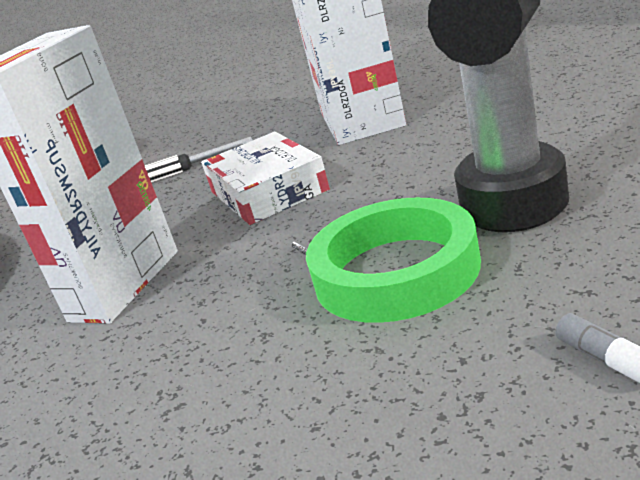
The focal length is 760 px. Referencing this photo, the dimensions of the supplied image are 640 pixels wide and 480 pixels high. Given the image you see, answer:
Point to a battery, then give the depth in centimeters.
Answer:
[600,345], 34.3 centimeters

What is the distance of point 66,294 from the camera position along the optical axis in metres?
0.493

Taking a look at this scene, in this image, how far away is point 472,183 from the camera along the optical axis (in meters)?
0.467

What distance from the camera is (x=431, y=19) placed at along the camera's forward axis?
0.422m

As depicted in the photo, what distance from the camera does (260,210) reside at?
1.871ft

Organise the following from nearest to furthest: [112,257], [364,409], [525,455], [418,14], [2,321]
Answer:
[525,455] < [364,409] < [112,257] < [2,321] < [418,14]

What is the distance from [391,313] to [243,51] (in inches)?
29.16

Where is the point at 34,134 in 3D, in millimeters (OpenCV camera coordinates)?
(-165, -61, 438)

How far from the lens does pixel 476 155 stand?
473 mm

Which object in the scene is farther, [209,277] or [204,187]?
[204,187]

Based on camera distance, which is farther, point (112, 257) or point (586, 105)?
point (586, 105)

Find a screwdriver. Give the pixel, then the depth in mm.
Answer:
[186, 162], 698 mm

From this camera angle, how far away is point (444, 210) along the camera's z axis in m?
0.466

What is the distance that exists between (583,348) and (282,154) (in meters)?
0.314

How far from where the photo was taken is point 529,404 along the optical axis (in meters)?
0.339

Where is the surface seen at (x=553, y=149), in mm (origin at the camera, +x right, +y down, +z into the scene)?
(147, -57, 477)

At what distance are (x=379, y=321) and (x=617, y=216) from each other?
162mm

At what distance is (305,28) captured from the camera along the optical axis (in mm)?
650

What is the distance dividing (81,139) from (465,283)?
251mm
